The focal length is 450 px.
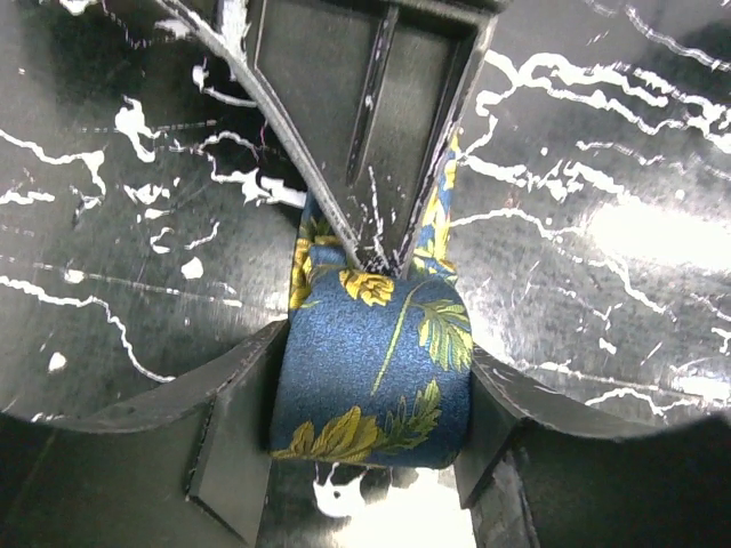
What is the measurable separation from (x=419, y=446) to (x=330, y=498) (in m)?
0.057

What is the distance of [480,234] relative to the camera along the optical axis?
0.589ft

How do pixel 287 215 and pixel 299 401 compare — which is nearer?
pixel 299 401

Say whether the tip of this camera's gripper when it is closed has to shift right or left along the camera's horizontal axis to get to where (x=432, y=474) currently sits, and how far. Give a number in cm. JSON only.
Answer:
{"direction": "right", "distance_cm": 2.5}

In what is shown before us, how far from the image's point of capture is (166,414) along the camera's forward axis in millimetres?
72

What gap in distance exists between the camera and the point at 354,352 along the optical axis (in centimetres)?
10.8

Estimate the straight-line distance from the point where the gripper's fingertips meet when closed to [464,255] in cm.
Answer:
5.6

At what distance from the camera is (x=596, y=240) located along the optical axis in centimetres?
19.3

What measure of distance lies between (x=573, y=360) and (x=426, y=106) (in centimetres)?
12.1

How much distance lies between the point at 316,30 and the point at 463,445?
112 millimetres

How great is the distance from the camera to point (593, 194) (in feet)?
0.646

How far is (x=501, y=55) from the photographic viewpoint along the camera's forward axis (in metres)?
0.197

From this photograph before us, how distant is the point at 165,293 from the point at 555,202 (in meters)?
0.159

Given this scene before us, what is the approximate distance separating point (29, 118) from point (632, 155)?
0.243 metres

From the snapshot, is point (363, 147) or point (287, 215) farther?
point (287, 215)

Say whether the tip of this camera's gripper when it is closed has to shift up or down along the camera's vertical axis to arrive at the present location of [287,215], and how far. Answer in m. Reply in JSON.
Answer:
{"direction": "up", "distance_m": 0.042}

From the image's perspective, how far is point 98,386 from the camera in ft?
0.451

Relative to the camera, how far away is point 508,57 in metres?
0.198

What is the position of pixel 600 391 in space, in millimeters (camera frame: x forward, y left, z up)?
(181, -96, -46)

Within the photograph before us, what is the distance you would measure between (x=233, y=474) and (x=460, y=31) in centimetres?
11.4

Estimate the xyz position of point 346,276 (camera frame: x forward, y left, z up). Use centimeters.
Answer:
(12.5, 0.6, 0.0)

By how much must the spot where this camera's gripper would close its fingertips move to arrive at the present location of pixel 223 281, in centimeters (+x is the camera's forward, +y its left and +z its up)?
(0.3, 4.7, 1.8)

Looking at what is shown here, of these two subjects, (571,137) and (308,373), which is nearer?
(308,373)

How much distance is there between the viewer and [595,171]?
0.654 ft

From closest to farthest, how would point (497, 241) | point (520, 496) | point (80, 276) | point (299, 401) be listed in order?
point (520, 496) → point (299, 401) → point (80, 276) → point (497, 241)

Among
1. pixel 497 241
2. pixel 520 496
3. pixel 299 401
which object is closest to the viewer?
pixel 520 496

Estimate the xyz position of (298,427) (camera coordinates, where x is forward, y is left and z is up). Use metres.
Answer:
(0.105, 0.016, -0.035)
